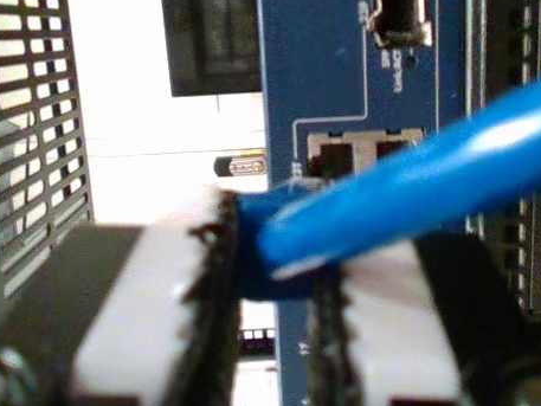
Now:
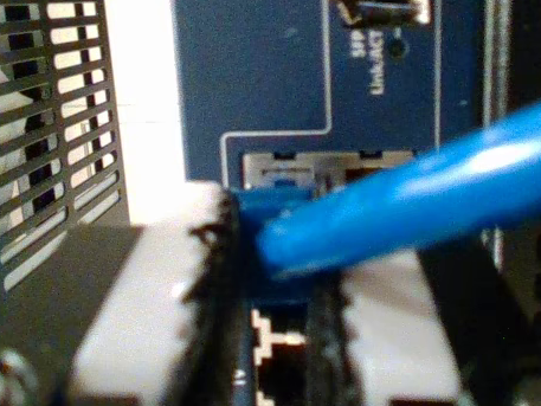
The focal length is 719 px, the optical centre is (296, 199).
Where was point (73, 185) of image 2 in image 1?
[53, 205]
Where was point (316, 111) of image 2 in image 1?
[357, 104]
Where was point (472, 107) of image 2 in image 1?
[459, 99]
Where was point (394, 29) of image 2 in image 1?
[409, 48]
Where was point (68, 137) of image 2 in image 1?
[48, 161]
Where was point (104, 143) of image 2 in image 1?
[72, 169]
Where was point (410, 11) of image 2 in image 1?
[419, 37]
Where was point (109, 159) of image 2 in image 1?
[77, 183]
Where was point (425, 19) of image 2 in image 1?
[429, 42]
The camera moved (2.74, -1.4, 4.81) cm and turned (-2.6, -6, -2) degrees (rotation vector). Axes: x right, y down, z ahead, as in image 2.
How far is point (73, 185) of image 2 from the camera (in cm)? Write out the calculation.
In image 1: (53, 205)
Lens distortion: small
With the camera's turn undone = (53, 205) rotated by (2.6, 6, 2) degrees = (135, 166)
Disparity in x = 135 - 73 = 62 px
Pixels from centre = 135 - 296 = -161 px
Depth = (focal length * move right - pixels from centre * move ahead) / disparity = (719 * 2.74 - (-161) * 4.81) / 62 = (1970.06 - (-774.41)) / 62 = 2744.47 / 62 = 44.3 cm
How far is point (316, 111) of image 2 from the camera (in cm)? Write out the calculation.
In image 1: (357, 104)
Lens distortion: small
With the camera's turn undone = (357, 104) rotated by (2.6, 6, 2) degrees = (438, 72)
Disparity in x = 438 - 316 = 122 px
Pixels from centre = 438 - 296 = 142 px
Depth = (focal length * move right - pixels from centre * move ahead) / disparity = (719 * 2.74 - 142 * 4.81) / 122 = (1970.06 - 683.02) / 122 = 1287.04 / 122 = 10.5 cm
